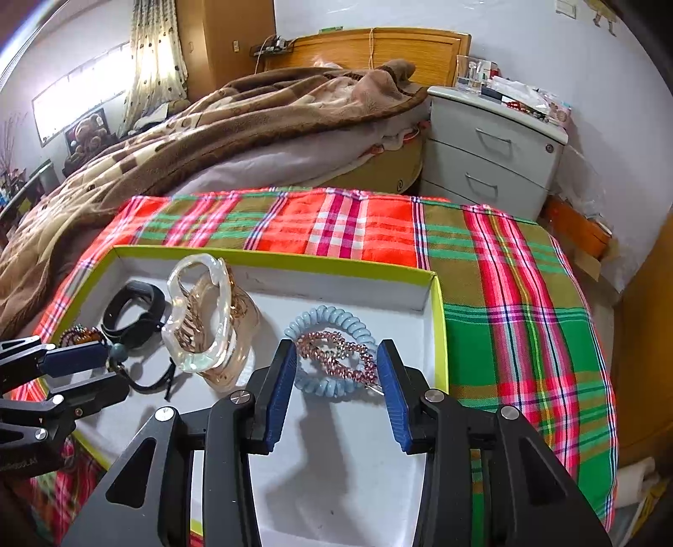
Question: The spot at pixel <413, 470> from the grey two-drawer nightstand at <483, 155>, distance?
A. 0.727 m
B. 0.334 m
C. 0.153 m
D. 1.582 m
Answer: A.

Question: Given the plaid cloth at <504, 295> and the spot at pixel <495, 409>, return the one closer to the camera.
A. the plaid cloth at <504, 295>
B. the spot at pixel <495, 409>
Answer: B.

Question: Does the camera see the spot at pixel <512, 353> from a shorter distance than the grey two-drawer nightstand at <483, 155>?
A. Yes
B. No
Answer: A.

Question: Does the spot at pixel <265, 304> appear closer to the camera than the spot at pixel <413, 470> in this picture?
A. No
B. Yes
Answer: A.

